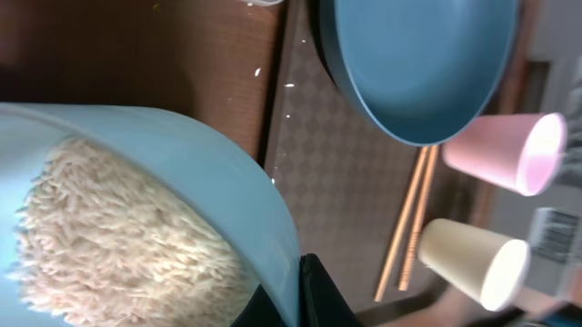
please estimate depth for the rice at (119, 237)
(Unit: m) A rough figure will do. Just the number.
0.11
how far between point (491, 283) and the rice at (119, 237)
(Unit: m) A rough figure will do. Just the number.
0.32
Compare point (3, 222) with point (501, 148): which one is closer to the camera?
point (3, 222)
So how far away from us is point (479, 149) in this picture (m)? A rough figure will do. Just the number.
0.29
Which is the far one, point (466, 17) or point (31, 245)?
point (466, 17)
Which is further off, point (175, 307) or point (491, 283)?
point (491, 283)
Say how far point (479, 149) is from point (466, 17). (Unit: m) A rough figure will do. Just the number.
0.13
